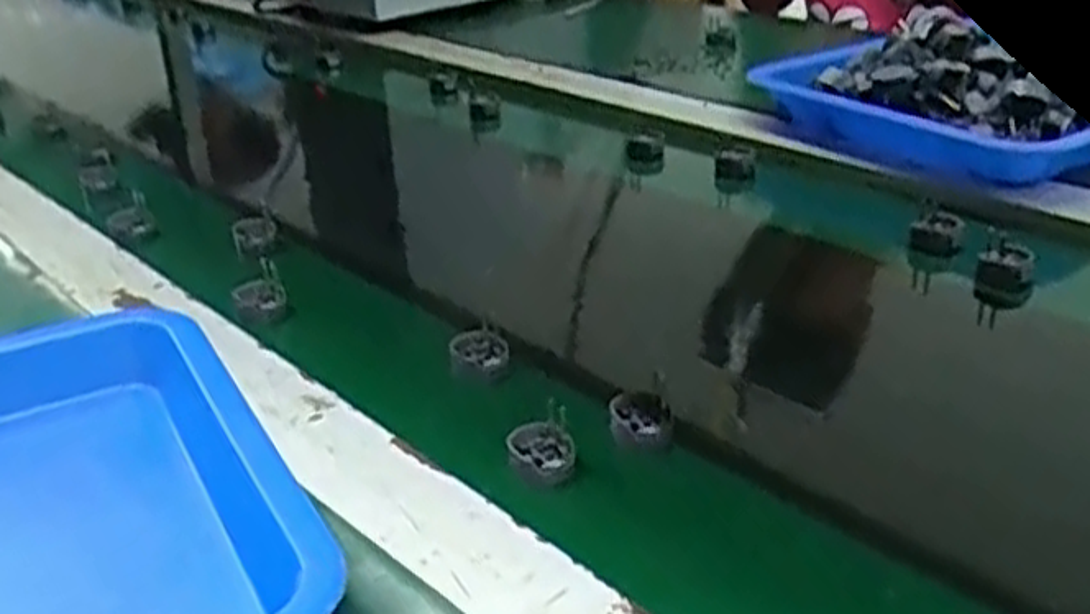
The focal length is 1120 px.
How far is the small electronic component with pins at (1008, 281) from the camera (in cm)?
60.2
